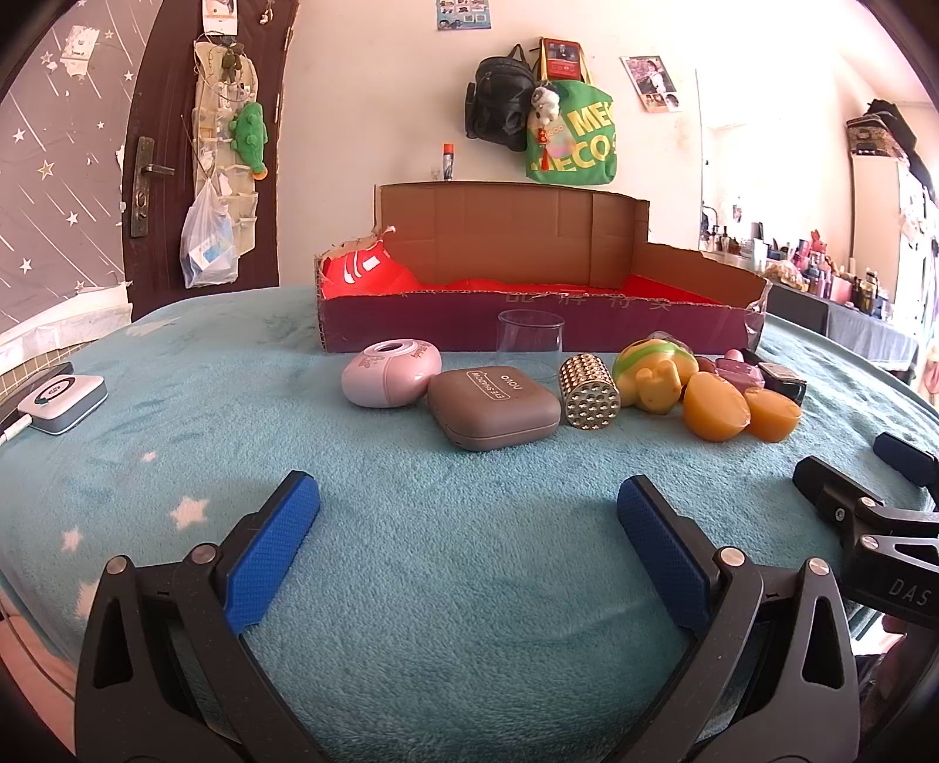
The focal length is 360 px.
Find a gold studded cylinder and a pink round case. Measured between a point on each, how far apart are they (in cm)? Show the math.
Gold studded cylinder: pixel (588, 390), depth ≈ 14.7 cm
Pink round case: pixel (389, 374), depth ≈ 15.5 cm
Offset in the image plane ≈ 8.5 cm
Depth offset = 15.5 - 14.7 = 0.8 cm
Distance = √(offset in the image plane² + depth offset²) = √(8.5² + 0.8²) = 8.5 cm
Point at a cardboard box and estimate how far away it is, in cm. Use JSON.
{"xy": [523, 234], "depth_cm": 44.7}
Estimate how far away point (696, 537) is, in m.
0.068
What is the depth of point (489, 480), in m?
0.120
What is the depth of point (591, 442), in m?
0.141
